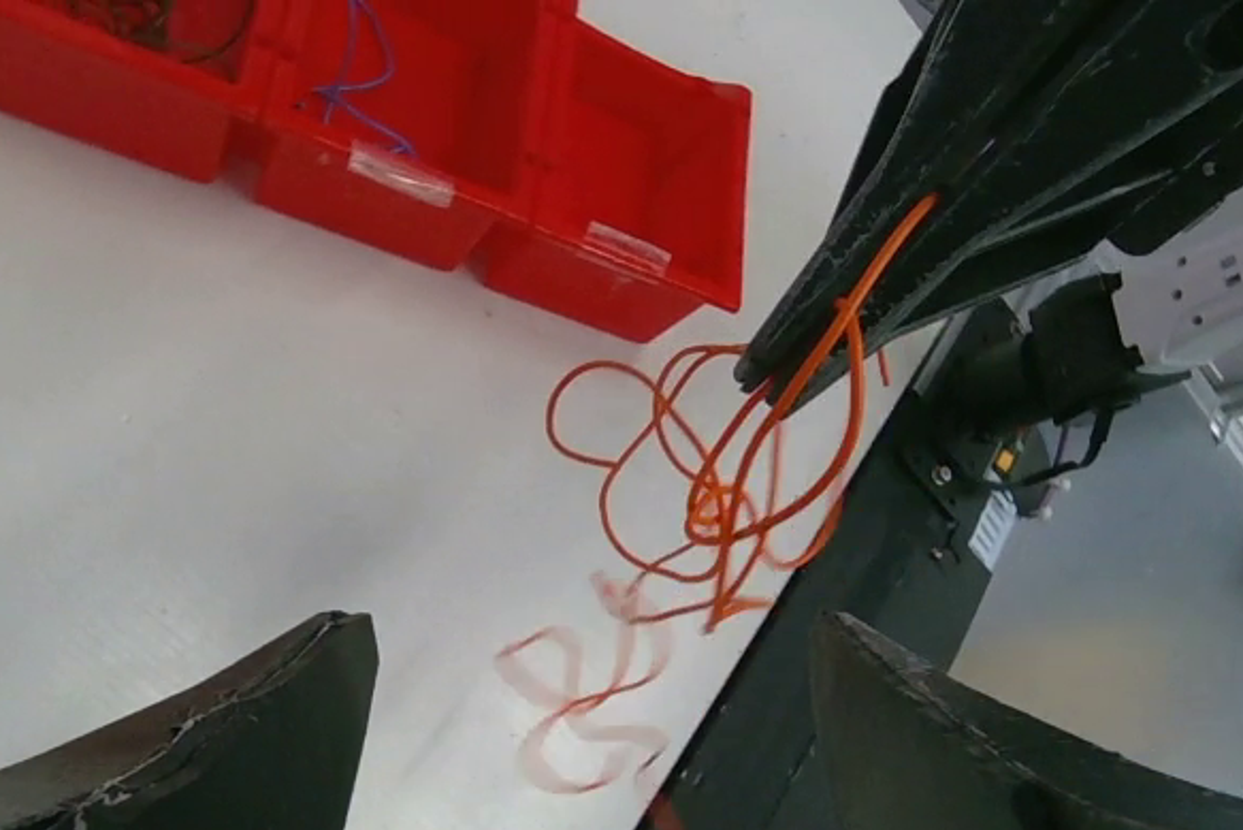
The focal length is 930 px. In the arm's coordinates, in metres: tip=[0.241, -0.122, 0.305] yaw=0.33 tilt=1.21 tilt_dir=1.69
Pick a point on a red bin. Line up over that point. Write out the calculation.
Red bin: at (323, 161)
Spot straight below the gripper: (268, 724)
Offset right in the image ≈ -0.013 m, ignoring height (the point only appears right of the landing spot because of the viewpoint)
Offset up in the image ≈ 0.228 m
Image right, in the arm's axes = (cos(yaw), sin(yaw)) = (cos(0.33), sin(0.33)) = (0.946, 0.324)
Image up, in the arm's axes = (-sin(yaw), cos(yaw)) = (-0.324, 0.946)
Move = offset right × image right + offset up × image up = -0.013 × (0.946, 0.324) + 0.228 × (-0.324, 0.946) = (-0.086, 0.211) m
Goal = tip + move = (0.241, -0.122) + (-0.086, 0.211) = (0.155, 0.089) m
Distance to move = √((-0.086)² + 0.211²) = 0.228 m
Already lined up (within 0.02 m)? 0.228 ≥ 0.02, so no
